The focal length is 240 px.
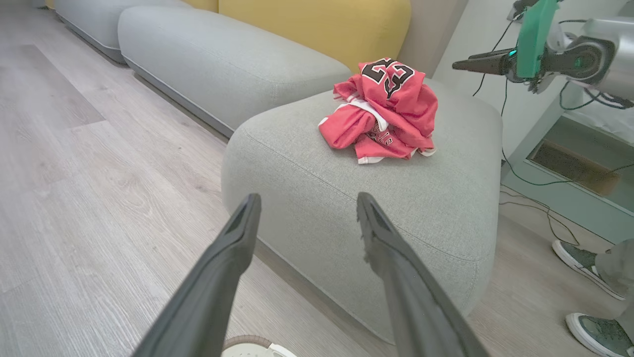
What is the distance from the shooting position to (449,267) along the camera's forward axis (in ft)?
1.128

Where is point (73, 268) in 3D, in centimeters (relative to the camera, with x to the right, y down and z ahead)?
(-54.4, 22.2, 51.8)

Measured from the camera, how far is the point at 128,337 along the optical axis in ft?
1.466

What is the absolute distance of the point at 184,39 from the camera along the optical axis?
92.9 centimetres

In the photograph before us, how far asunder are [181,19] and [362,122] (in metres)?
1.110

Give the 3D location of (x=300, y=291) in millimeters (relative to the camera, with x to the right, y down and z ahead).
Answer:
(-35, 297, 591)

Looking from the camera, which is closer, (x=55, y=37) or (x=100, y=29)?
(x=100, y=29)

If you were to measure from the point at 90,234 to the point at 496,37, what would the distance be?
5.549ft

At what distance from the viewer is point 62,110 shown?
3.112 feet

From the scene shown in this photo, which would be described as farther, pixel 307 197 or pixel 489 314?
pixel 489 314

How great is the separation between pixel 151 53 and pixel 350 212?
1.201 meters

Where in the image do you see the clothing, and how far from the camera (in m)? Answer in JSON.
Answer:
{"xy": [384, 111], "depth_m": 0.431}

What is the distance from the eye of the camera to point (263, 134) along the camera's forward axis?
0.487m

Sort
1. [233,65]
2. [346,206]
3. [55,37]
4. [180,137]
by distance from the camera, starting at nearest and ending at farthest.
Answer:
1. [346,206]
2. [233,65]
3. [180,137]
4. [55,37]

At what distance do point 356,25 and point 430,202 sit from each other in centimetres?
97.9

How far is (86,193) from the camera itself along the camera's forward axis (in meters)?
0.677

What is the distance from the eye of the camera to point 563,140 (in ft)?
3.606

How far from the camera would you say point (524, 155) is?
1176 mm
